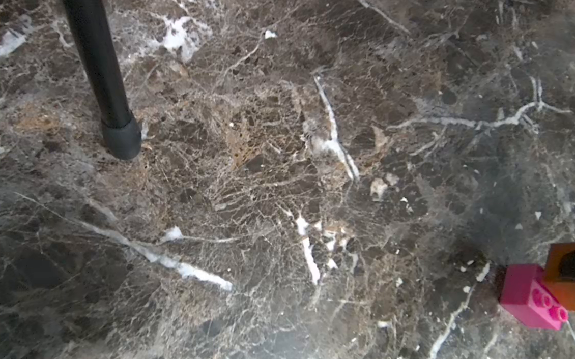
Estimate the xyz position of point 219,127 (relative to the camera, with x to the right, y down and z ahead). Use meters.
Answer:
(-0.042, -0.029, 0.203)

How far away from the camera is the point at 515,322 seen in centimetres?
28.2

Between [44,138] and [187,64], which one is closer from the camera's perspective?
[44,138]

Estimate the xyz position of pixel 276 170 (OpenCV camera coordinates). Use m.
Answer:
(-0.009, -0.005, 0.215)

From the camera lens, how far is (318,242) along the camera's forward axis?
21.7 cm

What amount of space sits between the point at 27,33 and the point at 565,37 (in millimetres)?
493

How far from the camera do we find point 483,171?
309 millimetres

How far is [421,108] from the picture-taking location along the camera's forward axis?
0.293m

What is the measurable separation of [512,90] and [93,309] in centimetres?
37.8

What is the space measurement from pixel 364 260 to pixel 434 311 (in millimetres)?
62

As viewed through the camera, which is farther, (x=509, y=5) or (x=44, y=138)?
(x=509, y=5)

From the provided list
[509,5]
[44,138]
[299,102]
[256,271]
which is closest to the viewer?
[44,138]

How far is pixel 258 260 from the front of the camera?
194 mm

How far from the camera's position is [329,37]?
0.266m

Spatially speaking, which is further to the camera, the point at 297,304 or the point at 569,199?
the point at 569,199

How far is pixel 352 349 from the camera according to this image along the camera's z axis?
0.686 feet

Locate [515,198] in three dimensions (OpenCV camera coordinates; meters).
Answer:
(0.180, 0.016, 0.320)

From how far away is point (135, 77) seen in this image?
0.185 meters

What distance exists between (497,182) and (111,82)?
11.84 inches

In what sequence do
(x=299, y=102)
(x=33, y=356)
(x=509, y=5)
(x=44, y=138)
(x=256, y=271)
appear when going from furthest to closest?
1. (x=509, y=5)
2. (x=299, y=102)
3. (x=256, y=271)
4. (x=44, y=138)
5. (x=33, y=356)

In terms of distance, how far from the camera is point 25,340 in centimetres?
12.8

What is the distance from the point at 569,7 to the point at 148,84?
1.536ft

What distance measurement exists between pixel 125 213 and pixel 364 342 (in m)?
0.158
